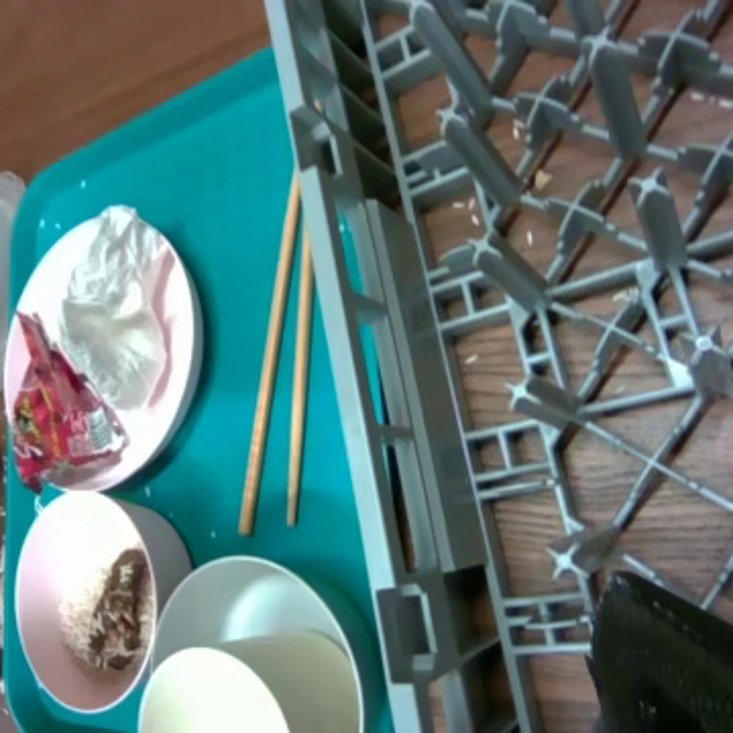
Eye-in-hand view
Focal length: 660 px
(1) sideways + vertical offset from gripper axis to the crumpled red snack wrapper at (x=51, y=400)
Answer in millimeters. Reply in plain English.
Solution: In gripper coordinates, pointing the fingers straight at the crumpled red snack wrapper at (x=51, y=400) calls for a shift of 150 millimetres to the left and 131 millimetres down.
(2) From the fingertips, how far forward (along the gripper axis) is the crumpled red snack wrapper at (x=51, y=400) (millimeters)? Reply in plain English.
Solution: For the fingertips to be even with the crumpled red snack wrapper at (x=51, y=400), the arm must advance 312 millimetres.
